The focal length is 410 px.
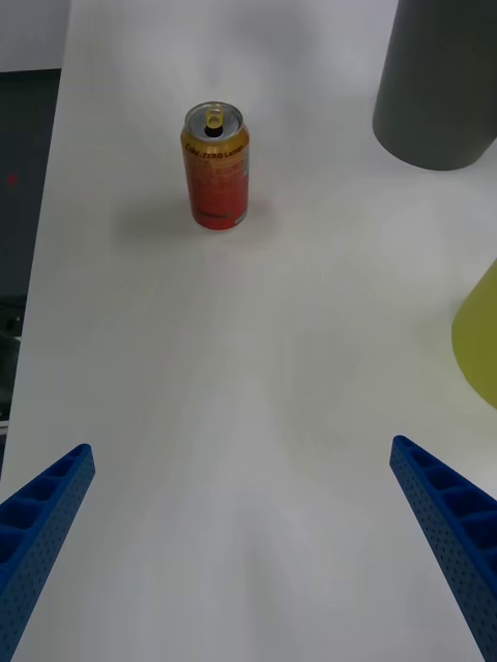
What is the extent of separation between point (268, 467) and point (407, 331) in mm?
200

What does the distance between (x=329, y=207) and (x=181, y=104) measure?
0.883ft

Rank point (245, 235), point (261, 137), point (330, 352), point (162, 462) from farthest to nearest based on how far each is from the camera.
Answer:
point (261, 137), point (245, 235), point (330, 352), point (162, 462)

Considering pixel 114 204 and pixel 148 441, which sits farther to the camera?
pixel 114 204

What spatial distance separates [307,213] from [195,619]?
42.0 cm

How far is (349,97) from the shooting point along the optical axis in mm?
588

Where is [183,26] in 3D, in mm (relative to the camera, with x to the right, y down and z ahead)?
(-100, -511, 665)

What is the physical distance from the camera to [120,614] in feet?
0.983

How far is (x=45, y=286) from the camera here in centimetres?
42.5

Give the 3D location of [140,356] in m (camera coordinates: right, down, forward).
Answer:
(-0.100, 0.021, 0.394)

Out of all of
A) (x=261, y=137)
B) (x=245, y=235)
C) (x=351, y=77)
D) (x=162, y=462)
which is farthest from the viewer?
(x=351, y=77)

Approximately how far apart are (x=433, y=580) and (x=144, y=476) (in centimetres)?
25.0

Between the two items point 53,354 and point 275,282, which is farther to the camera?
point 275,282

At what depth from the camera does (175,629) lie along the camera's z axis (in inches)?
11.76

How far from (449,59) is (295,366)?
1.148ft

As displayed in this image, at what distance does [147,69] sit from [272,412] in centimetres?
55.4

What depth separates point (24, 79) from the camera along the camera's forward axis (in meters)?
1.790

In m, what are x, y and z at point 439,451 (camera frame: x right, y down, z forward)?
(0.177, 0.107, 0.367)

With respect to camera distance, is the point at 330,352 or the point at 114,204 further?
the point at 114,204

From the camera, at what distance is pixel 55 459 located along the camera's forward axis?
346 mm

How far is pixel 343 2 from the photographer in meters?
0.704

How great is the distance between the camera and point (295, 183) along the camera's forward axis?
1.674 ft

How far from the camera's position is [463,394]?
0.391 m
